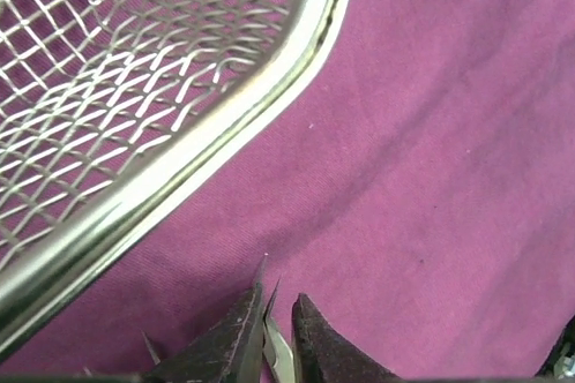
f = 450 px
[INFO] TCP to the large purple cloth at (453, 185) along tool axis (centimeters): 8.6
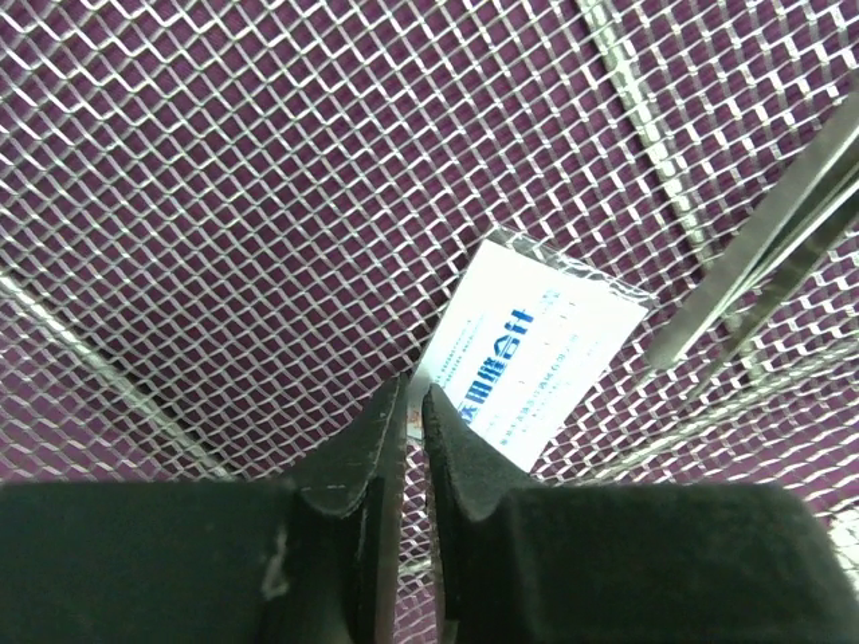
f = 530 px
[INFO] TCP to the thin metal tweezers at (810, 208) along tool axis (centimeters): 2.0
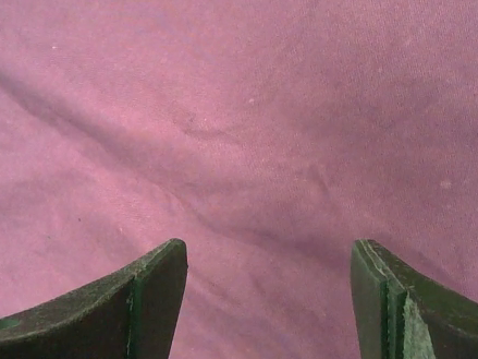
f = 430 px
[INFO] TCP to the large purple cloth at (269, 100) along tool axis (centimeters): 8.3
